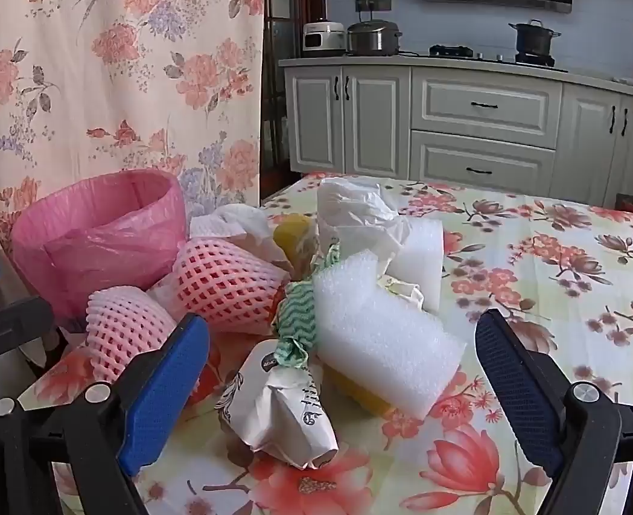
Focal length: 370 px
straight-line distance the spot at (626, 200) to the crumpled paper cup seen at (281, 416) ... 69.5 inches.
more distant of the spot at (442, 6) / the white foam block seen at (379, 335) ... The spot at (442, 6).
